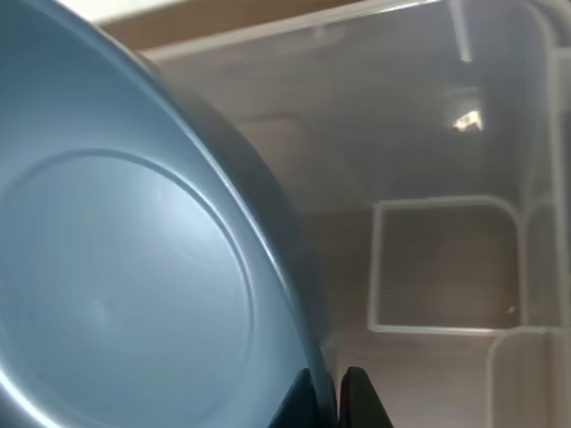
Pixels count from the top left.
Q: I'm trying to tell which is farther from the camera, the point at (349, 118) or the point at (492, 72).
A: point at (349, 118)
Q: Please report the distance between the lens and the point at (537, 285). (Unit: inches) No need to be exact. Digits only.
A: 8
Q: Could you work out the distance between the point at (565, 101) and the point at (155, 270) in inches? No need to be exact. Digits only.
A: 5
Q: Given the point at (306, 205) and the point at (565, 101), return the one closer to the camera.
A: point at (565, 101)
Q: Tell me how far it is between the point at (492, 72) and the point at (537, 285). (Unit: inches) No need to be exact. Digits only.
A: 4
